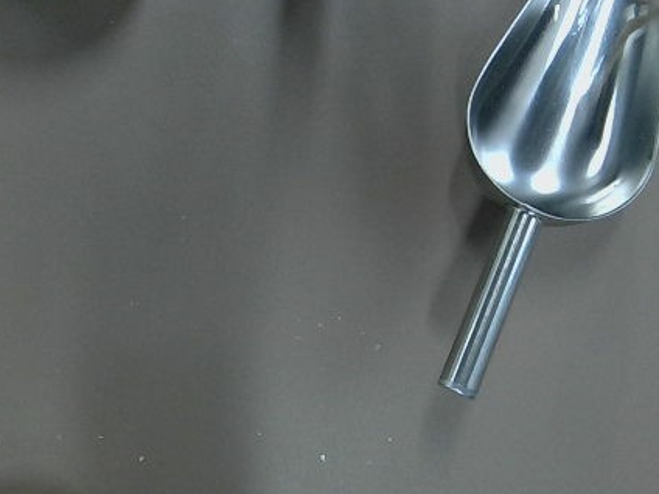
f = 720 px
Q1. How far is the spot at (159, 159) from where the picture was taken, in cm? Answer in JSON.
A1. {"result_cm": 39.3}

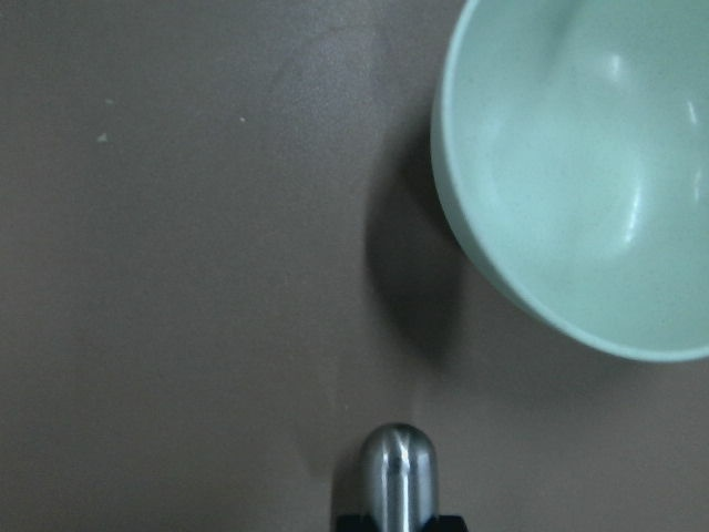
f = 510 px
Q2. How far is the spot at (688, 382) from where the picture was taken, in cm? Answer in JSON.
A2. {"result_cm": 20.9}

